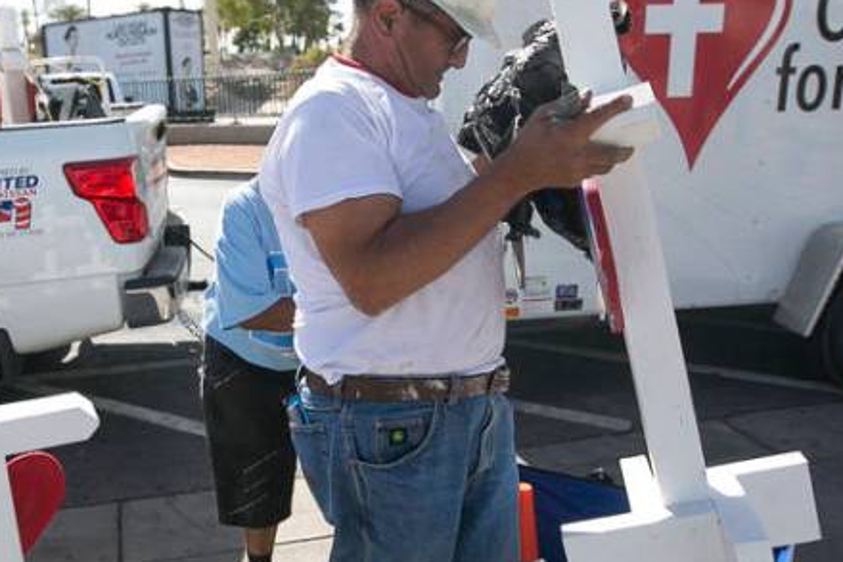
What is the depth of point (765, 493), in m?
2.078
